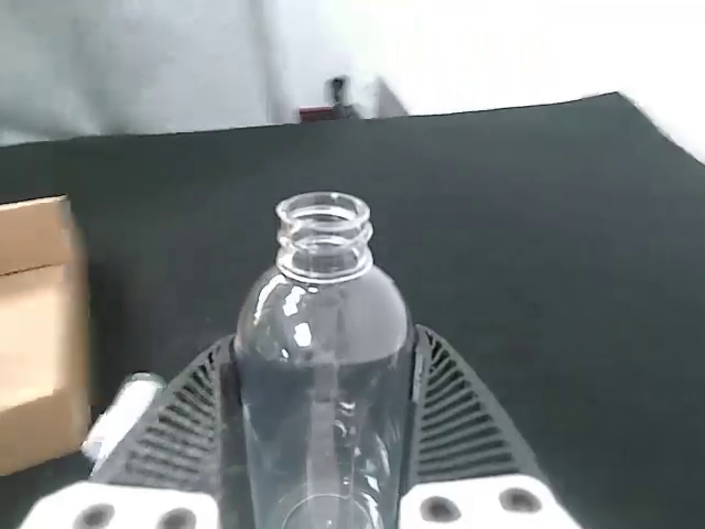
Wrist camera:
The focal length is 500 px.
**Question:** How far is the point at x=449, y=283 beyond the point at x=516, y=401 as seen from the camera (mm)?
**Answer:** That's about 59 millimetres.

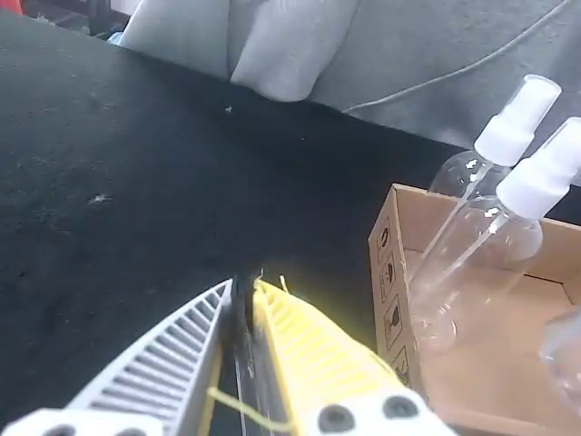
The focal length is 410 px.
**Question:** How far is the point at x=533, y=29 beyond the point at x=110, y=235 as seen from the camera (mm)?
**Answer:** That's about 69 millimetres.

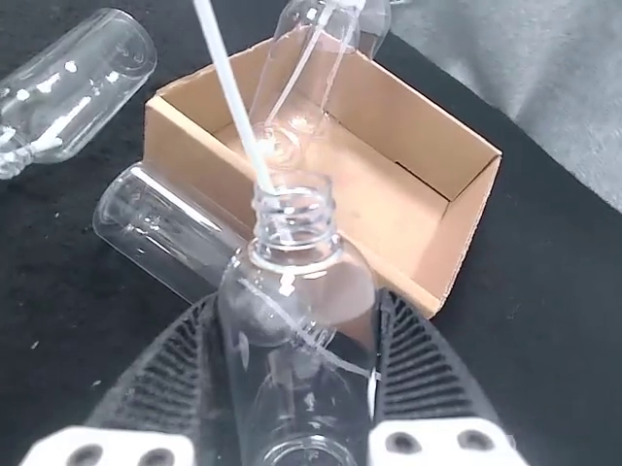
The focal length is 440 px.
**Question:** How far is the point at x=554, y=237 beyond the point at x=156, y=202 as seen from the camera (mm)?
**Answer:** That's about 141 millimetres.

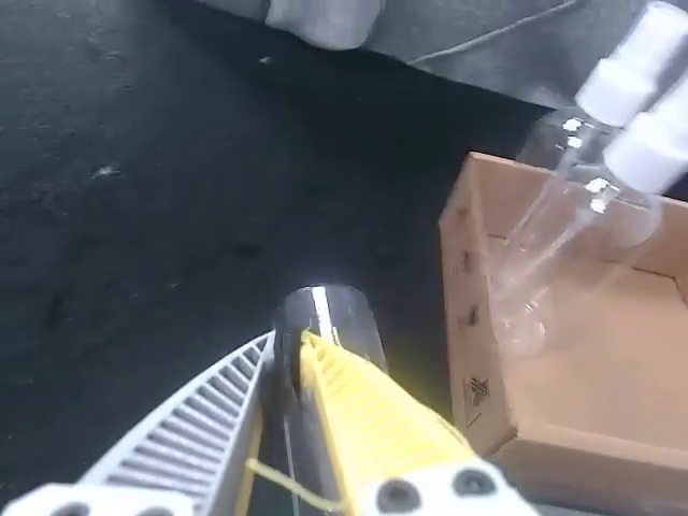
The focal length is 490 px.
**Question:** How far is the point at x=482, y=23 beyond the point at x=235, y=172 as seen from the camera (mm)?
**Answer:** That's about 77 millimetres.

